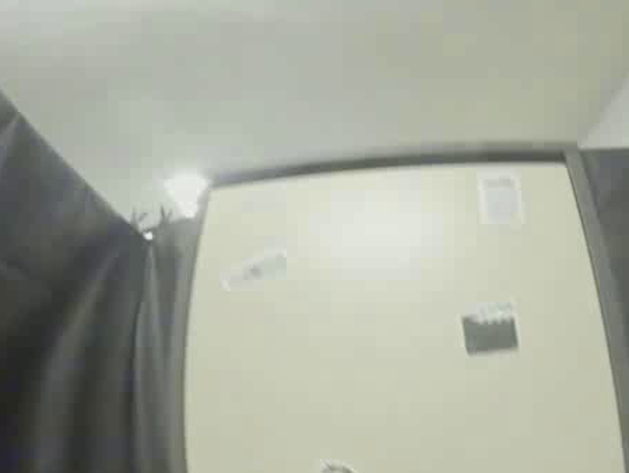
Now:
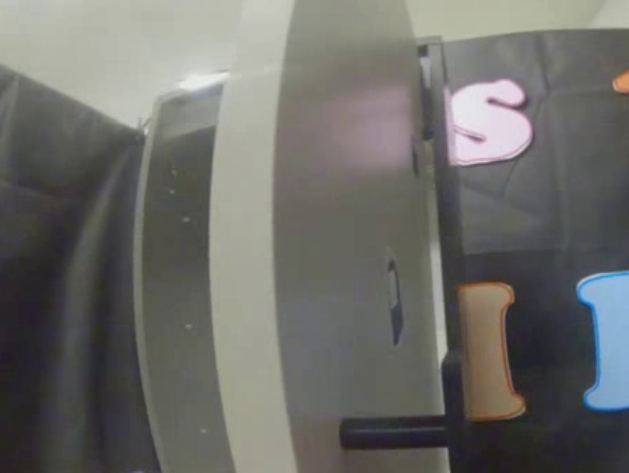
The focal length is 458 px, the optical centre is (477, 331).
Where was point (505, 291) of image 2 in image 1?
hidden
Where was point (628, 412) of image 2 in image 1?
out of view
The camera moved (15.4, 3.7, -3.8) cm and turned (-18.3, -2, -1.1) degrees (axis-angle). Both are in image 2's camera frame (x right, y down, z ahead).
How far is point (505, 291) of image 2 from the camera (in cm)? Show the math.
Match in image 1: hidden, so can't triangulate
Estimated depth ~ 91.6 cm
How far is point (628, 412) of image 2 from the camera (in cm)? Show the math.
Match in image 1: out of view, so can't triangulate
Estimated depth ~ 91.0 cm
